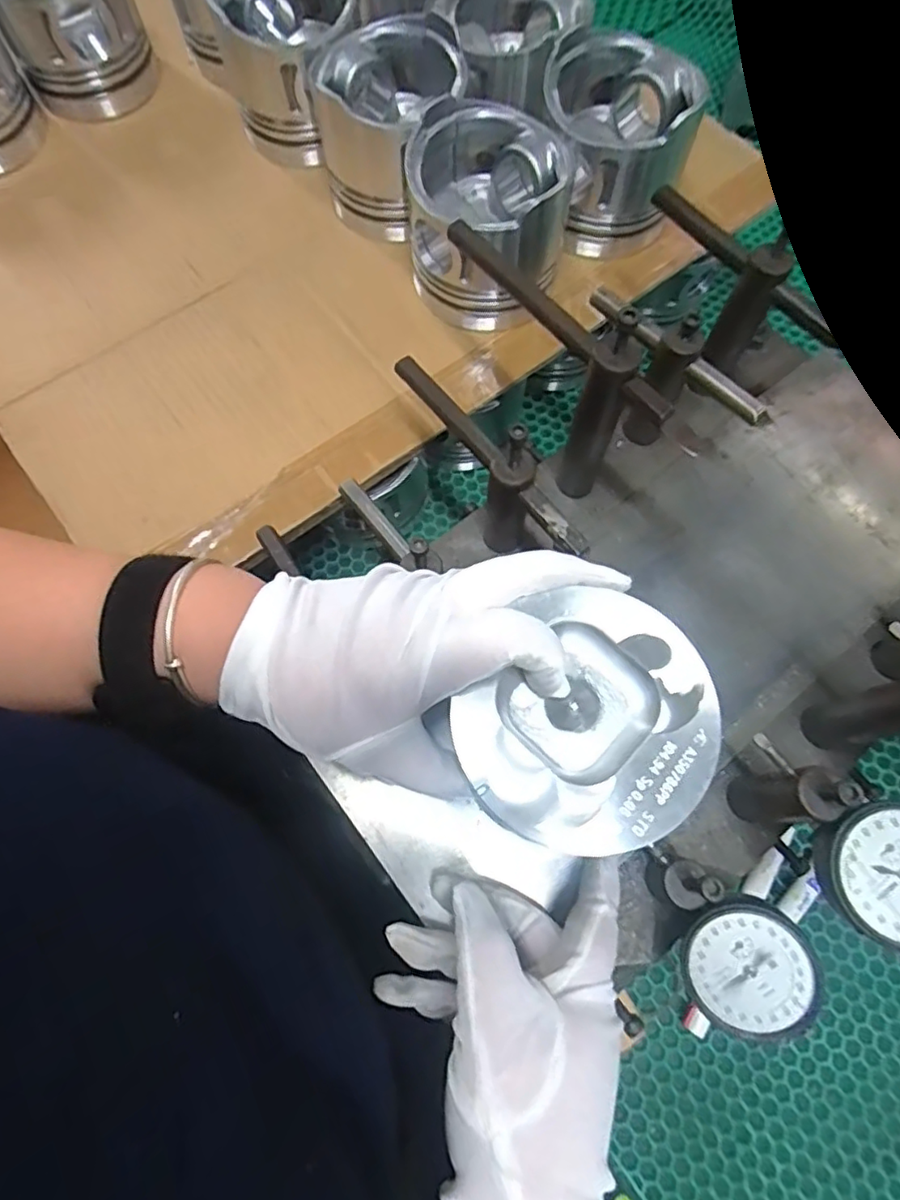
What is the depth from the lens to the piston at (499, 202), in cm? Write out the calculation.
Opposite edges: (489, 102), (489, 333)
True span parallel to the image plane: about 16.0 cm
Span in pixels = 333 - 102 = 231 px
Focal length: about 610 px
Distance = focal length * true span / span in pixels = 610 * 16.0 / 231 = 42.3 cm
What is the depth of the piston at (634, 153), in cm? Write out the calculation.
Opposite edges: (611, 30), (611, 256)
True span parallel to the image plane: about 16.3 cm
Span in pixels = 256 - 30 = 226 px
Distance = focal length * true span / span in pixels = 610 * 16.3 / 226 = 44.0 cm
